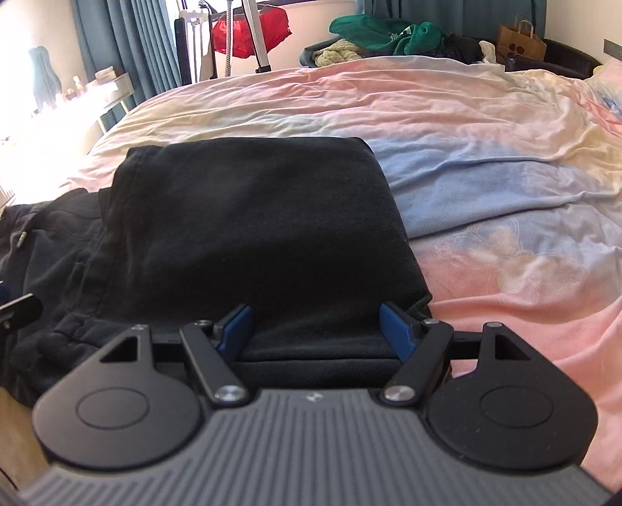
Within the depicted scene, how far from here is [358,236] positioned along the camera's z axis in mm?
180

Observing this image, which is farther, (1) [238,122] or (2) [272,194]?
(1) [238,122]

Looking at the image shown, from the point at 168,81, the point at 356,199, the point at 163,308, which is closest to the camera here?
the point at 163,308

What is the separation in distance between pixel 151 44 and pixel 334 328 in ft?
6.592

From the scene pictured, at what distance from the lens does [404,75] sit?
1.632 ft

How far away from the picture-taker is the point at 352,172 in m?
0.221

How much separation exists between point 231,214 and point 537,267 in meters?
0.239

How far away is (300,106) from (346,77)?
0.466 feet

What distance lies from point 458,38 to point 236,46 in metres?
1.062

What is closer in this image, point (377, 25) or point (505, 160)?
point (505, 160)

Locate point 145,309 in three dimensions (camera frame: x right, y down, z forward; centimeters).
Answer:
(-11.3, 4.5, 16.5)

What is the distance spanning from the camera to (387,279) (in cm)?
16.5

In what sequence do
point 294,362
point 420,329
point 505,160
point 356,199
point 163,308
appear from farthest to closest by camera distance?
point 505,160
point 356,199
point 163,308
point 294,362
point 420,329

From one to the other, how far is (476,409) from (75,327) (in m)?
0.236

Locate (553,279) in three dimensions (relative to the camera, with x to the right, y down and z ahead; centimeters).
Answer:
(18.7, 3.0, 16.9)

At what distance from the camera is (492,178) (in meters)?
0.271

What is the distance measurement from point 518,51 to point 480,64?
1.177 metres

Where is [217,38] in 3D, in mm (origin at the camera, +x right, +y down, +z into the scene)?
(-476, -979, 1084)

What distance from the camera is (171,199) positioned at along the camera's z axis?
206mm

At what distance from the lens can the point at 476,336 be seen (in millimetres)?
85

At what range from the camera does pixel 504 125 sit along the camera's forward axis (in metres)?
0.369

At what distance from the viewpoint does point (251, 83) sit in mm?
545

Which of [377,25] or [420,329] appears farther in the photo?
[377,25]
